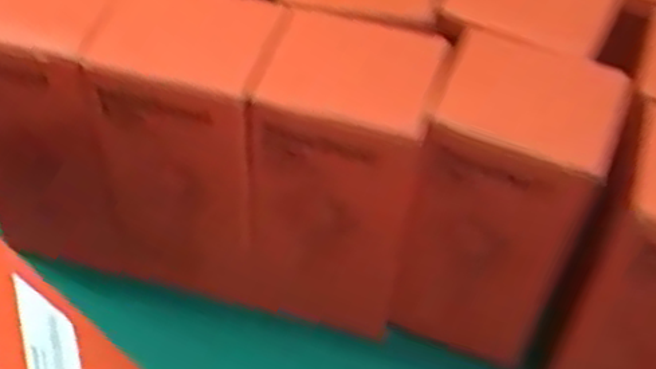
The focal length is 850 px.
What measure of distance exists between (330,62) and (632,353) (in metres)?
0.222

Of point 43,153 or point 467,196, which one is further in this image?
point 43,153

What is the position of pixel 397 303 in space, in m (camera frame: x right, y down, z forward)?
(0.040, 0.068, 0.481)

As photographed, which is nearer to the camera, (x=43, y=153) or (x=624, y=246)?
(x=624, y=246)

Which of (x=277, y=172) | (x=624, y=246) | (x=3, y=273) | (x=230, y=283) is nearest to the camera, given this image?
(x=3, y=273)

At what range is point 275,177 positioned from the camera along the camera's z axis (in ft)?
1.421

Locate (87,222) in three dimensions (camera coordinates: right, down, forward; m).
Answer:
(-0.139, 0.022, 0.496)

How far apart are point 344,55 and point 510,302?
6.36 inches

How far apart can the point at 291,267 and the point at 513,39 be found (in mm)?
173

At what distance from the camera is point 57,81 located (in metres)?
0.427

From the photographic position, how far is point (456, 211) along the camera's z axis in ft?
1.372

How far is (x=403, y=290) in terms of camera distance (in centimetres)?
47.1

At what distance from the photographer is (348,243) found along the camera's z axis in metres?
0.454

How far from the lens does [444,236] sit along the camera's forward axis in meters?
0.433

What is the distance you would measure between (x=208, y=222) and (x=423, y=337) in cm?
14.9

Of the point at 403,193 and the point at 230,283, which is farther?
the point at 230,283

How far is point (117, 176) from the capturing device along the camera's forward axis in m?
0.464

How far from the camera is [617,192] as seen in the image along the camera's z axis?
37.4cm

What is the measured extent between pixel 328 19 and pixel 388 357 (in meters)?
0.206

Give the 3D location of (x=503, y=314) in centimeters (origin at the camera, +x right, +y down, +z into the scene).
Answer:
(9.6, 7.1, 46.1)

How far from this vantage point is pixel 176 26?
489mm

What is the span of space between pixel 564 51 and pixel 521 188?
0.268ft

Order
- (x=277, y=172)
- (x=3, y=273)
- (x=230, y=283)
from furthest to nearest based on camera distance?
(x=230, y=283) → (x=277, y=172) → (x=3, y=273)
